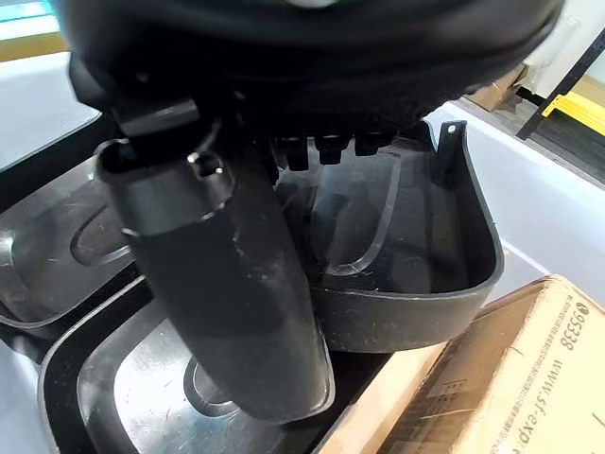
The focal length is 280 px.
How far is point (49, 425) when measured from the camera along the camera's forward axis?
0.142 metres

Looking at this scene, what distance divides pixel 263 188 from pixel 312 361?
0.172 feet

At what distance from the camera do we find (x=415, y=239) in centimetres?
15.6

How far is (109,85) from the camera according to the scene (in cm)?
5.2

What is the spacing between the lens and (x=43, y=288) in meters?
0.210

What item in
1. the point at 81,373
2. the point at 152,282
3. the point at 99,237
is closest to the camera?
the point at 152,282

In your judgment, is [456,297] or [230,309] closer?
[230,309]

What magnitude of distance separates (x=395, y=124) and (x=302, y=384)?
75 mm

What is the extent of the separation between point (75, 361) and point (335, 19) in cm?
21.9

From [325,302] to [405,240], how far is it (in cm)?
8.8

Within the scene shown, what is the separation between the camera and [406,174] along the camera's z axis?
8.01 inches

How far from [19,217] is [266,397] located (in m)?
0.270

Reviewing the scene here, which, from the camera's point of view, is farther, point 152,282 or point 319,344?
point 319,344

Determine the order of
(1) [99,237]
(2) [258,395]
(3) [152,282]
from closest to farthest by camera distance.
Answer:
1. (3) [152,282]
2. (2) [258,395]
3. (1) [99,237]

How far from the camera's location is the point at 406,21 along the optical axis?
0.136 ft

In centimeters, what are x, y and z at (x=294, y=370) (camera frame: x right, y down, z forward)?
(-0.2, 3.8, 8.1)

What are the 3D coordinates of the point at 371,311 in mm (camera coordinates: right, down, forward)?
(22, 25, 92)

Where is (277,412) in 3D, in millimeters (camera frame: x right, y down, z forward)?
(-8, 55, 89)

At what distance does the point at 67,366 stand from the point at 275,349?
0.548ft

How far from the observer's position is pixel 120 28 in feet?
0.143

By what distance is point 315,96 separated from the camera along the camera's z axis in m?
0.054

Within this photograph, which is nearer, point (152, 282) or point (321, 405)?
point (152, 282)

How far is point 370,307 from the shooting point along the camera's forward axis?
0.300 ft
